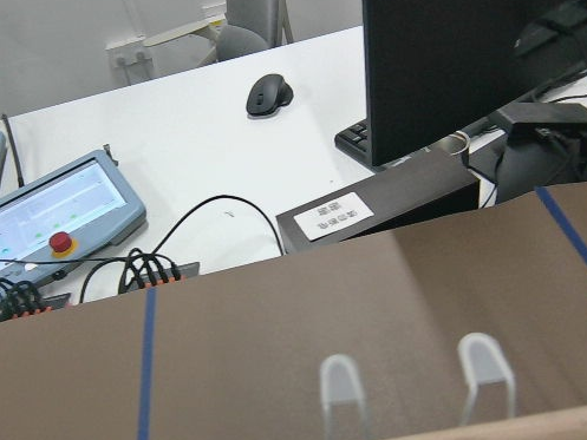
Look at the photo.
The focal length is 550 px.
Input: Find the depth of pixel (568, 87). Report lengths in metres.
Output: 0.842 metres
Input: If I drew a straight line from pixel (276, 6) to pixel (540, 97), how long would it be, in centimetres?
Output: 60.8 centimetres
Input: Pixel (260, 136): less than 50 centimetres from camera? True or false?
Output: False
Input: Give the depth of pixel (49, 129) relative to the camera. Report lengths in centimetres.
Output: 105.8 centimetres
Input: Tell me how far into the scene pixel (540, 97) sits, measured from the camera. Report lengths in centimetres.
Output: 83.0 centimetres
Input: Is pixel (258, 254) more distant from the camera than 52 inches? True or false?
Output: False
